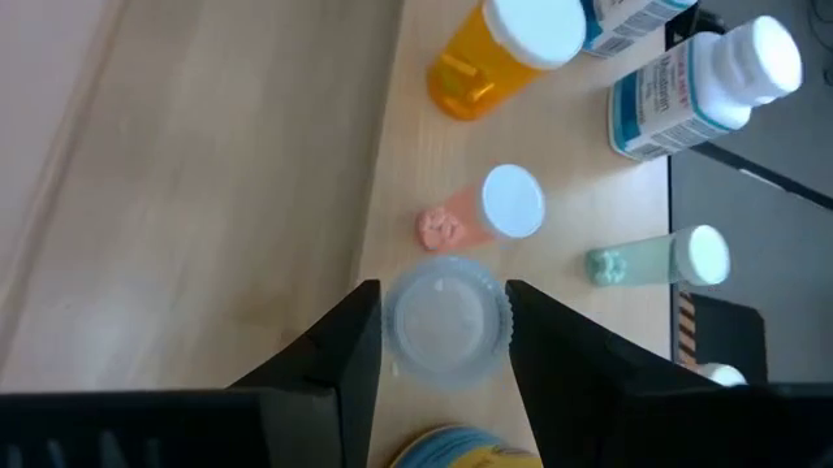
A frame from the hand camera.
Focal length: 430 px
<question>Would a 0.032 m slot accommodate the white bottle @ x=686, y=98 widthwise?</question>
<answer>No</answer>
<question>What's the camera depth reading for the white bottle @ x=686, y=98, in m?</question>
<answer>It's 0.213 m away.</answer>
